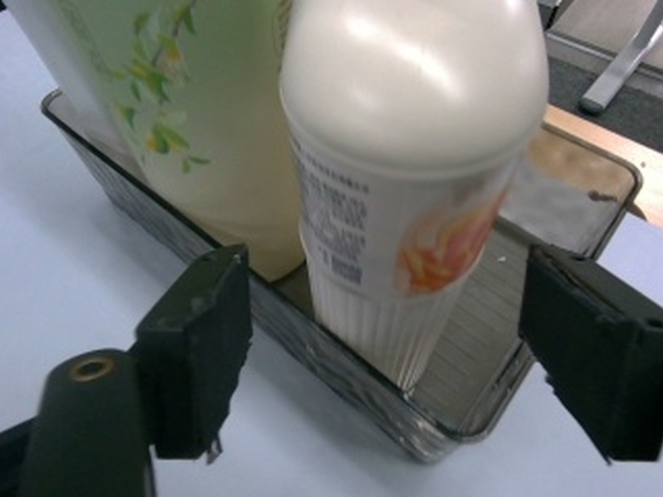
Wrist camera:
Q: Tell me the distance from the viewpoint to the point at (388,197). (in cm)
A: 8.8 centimetres
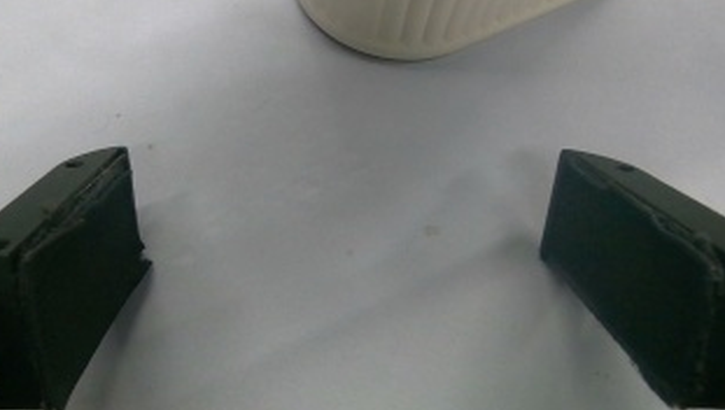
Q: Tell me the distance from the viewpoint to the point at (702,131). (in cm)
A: 12.7 centimetres
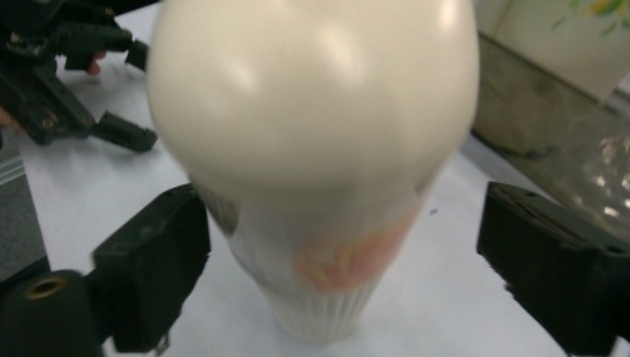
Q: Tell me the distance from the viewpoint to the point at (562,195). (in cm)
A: 21.5 centimetres
